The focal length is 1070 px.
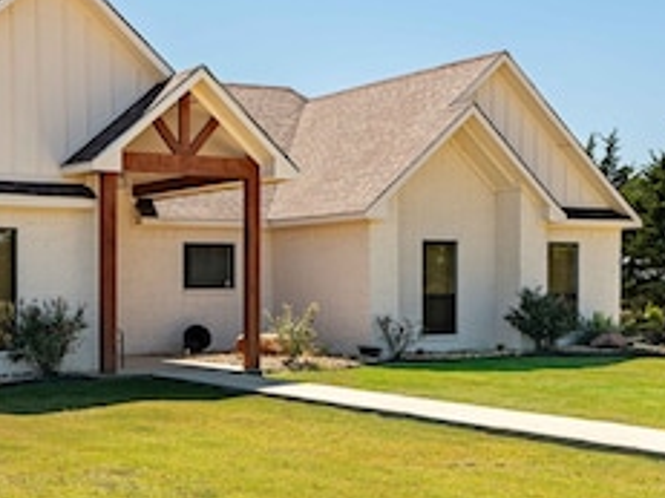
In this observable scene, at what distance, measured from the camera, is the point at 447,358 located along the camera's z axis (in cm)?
2338

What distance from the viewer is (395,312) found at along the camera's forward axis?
78.5 ft

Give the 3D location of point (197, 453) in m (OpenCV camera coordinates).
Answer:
(-1.33, 2.03, 10.48)

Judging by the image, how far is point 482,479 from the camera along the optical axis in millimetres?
9645

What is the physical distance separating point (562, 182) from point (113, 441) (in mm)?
18786

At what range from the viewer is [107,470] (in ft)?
30.6

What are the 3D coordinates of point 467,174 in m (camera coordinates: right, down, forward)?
(2.94, -1.67, 25.64)

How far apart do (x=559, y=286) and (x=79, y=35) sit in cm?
1379

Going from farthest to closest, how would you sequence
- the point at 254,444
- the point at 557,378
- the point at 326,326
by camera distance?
the point at 326,326
the point at 557,378
the point at 254,444

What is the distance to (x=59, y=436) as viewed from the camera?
37.2ft

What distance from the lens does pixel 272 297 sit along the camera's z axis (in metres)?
25.8

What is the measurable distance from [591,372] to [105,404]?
1016 cm

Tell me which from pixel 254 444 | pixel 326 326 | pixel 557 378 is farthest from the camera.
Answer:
pixel 326 326

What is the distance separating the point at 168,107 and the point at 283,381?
498 centimetres

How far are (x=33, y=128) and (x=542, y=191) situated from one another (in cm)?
1222

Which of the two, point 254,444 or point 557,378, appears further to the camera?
point 557,378

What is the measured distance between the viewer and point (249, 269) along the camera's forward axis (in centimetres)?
1926

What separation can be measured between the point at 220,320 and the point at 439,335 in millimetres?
4941

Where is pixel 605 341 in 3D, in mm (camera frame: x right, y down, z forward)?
(6242, 2217, 26975)

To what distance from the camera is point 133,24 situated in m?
19.2

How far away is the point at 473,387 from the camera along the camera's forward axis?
17.4 meters

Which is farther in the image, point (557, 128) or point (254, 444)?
point (557, 128)
